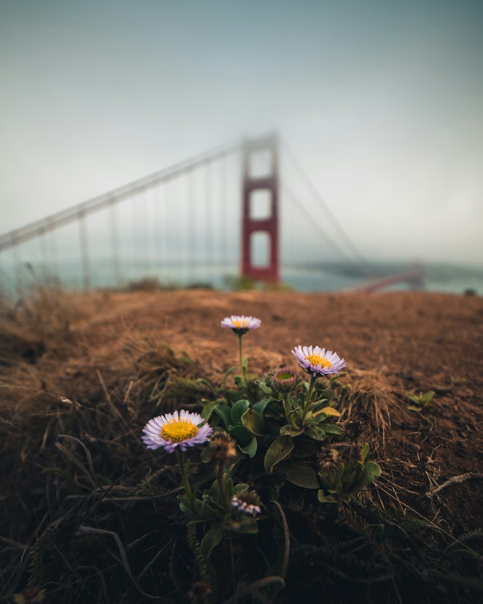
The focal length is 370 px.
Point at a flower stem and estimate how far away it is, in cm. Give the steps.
Location: (183, 472)
Edges: (178, 447), (190, 499)
Apparent size = √((190 - 178)² + (499 - 447)²) = 53 px
Physical size ≈ 3.2 cm
Depth = focal length · physical size / apparent size = 370 · 3.2 / 53 = 22.3 cm
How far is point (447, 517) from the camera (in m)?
0.232
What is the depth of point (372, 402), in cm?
30.6
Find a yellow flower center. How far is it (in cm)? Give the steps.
Location: (178, 430)
Edges: (159, 432), (198, 429)
Apparent size = √((198 - 159)² + (432 - 429)²) = 39 px
Physical size ≈ 2.4 cm
Depth = focal length · physical size / apparent size = 370 · 2.4 / 39 = 22.8 cm
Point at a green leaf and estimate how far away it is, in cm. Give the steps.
Location: (299, 474)
Edges: (278, 464), (319, 485)
Apparent size = √((319 - 278)² + (485 - 464)²) = 46 px
Physical size ≈ 3.1 cm
Depth = focal length · physical size / apparent size = 370 · 3.1 / 46 = 24.9 cm
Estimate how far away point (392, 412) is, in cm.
30.7
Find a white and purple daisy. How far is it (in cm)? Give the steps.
Location: (176, 431)
Edges: (142, 435), (212, 427)
Apparent size = √((212 - 142)² + (435 - 427)²) = 70 px
Physical size ≈ 4.3 cm
Depth = focal length · physical size / apparent size = 370 · 4.3 / 70 = 22.7 cm
